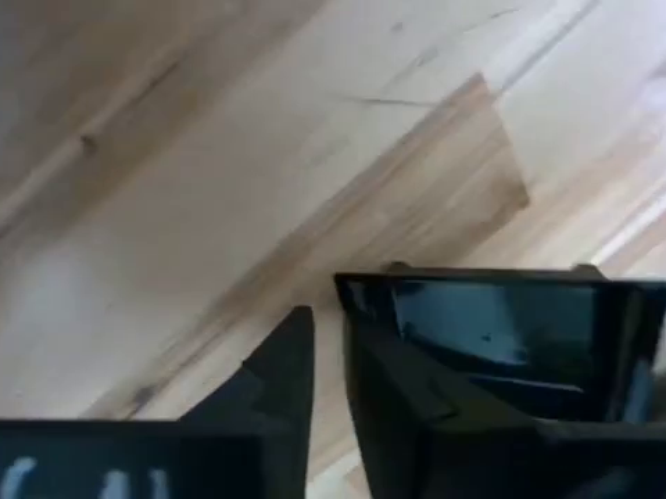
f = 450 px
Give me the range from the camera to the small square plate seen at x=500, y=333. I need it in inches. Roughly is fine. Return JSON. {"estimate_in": 4}
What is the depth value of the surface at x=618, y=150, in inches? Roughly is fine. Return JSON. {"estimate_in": 5}
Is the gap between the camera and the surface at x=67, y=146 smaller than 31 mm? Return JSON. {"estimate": false}
